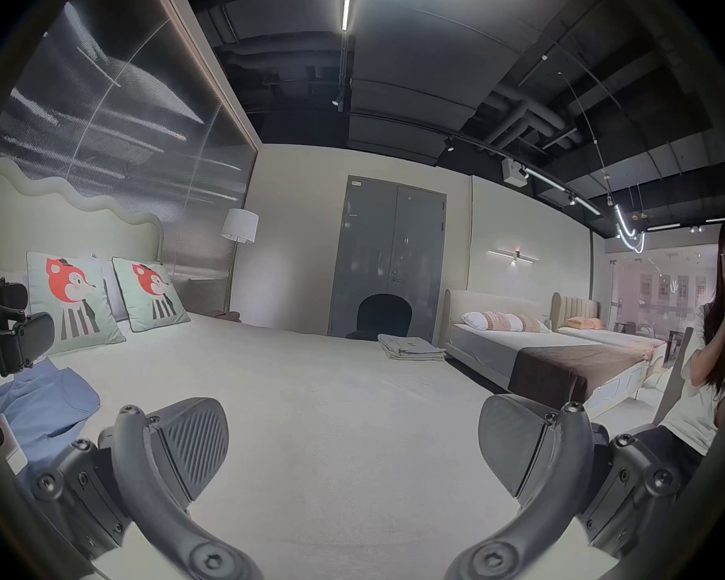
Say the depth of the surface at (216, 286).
92.2 inches
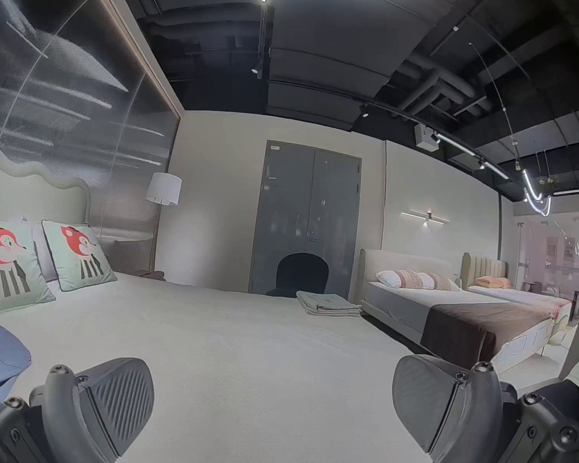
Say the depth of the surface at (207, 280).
108.3 inches
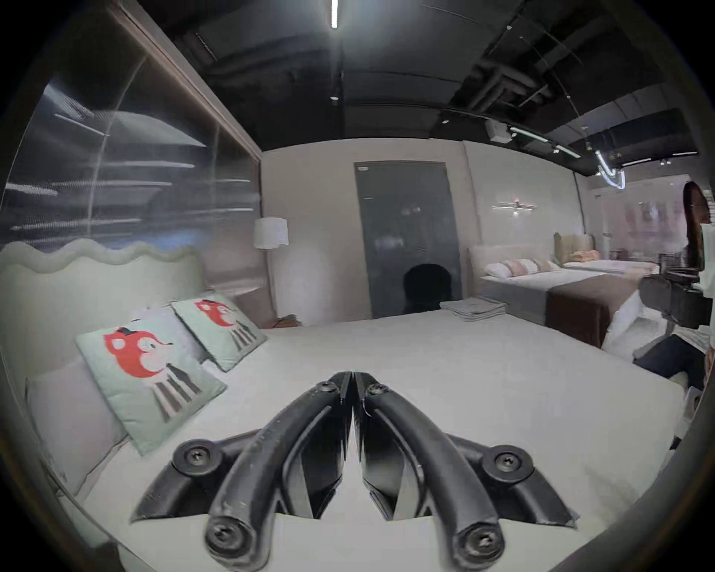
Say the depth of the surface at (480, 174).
110.8 inches
